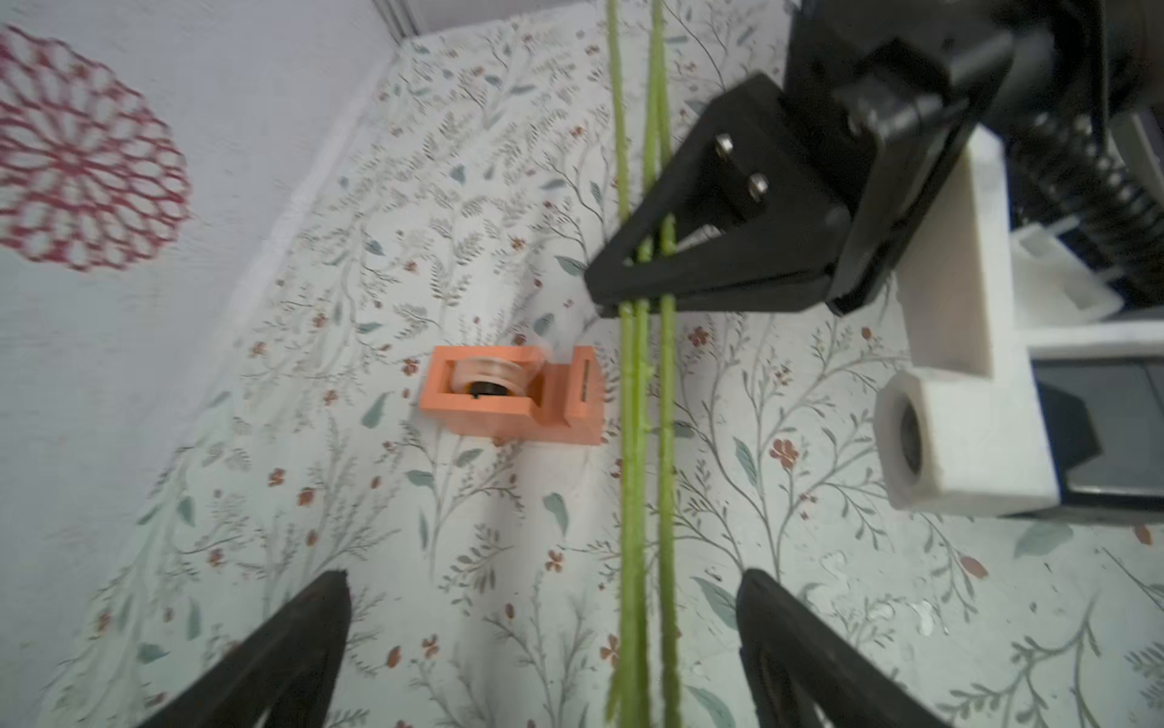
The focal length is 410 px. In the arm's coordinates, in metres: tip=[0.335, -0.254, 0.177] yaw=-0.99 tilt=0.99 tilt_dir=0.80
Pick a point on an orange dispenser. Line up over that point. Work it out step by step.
Orange dispenser: pixel (510, 398)
Spot straight below the gripper: (646, 591)
Offset right in the picture ~ -0.063 m
Offset up in the picture ~ 0.096 m
Picture right, in the arm's axes = (cos(yaw), sin(yaw)) = (cos(-0.99), sin(-0.99)) = (0.549, -0.836)
Picture up, in the arm's axes = (-sin(yaw), cos(yaw)) = (0.836, 0.549)
Move = offset right * picture right + offset up * picture up = -0.063 * (0.549, -0.836) + 0.096 * (0.836, 0.549) = (0.046, 0.105) m
Target = tip + move = (0.335, -0.254) + (0.046, 0.105) = (0.381, -0.149) m
Distance to move = sqrt(0.046**2 + 0.105**2) = 0.115 m
Already lined up (within 0.02 m)? 0.115 >= 0.02, so no
